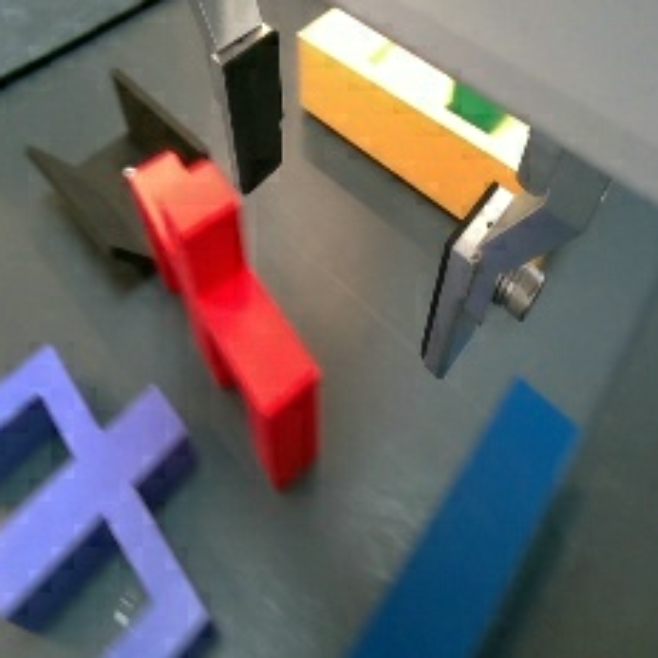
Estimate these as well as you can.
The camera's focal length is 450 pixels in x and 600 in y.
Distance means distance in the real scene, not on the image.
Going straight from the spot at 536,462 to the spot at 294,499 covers thirteen centimetres.
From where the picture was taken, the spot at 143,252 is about thirty-one centimetres away.
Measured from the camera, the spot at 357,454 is twenty-six centimetres away.
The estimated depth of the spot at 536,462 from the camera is twenty-two centimetres.
